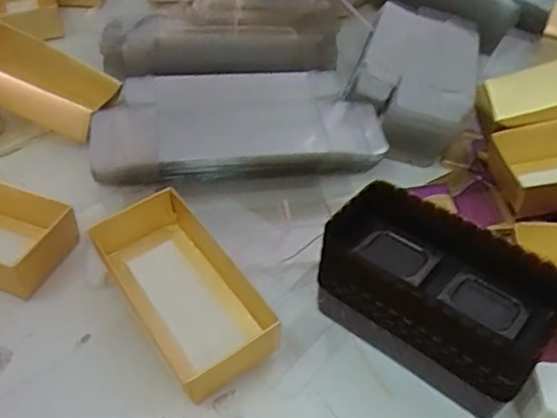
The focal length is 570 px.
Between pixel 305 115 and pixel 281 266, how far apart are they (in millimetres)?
128

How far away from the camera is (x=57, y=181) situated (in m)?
0.409

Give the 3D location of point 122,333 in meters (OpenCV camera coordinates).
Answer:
(-0.089, 0.071, 0.318)

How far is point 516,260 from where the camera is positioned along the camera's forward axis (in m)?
0.284

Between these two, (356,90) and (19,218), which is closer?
(19,218)

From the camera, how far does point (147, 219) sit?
0.343 meters

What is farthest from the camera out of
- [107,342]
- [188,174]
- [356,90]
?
[356,90]

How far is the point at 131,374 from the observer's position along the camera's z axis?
0.985 feet

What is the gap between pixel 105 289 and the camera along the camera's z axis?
34.0 cm

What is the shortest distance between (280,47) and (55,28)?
9.89 inches

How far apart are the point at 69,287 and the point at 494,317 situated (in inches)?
9.35

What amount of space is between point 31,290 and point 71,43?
0.314 metres

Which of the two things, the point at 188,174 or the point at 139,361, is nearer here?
the point at 139,361

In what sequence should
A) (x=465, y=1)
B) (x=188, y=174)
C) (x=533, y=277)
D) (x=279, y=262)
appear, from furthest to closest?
1. (x=465, y=1)
2. (x=188, y=174)
3. (x=279, y=262)
4. (x=533, y=277)

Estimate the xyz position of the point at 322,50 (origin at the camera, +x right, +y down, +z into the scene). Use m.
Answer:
(0.037, -0.135, 0.493)

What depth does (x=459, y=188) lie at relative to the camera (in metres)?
0.412

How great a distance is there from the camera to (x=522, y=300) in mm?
279

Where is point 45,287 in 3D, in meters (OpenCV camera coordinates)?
(-0.139, 0.047, 0.333)

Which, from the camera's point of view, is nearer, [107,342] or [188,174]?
[107,342]

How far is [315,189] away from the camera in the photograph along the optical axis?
0.404 metres

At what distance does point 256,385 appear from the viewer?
296mm

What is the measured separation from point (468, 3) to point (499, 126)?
229 millimetres

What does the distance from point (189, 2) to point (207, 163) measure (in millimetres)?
294
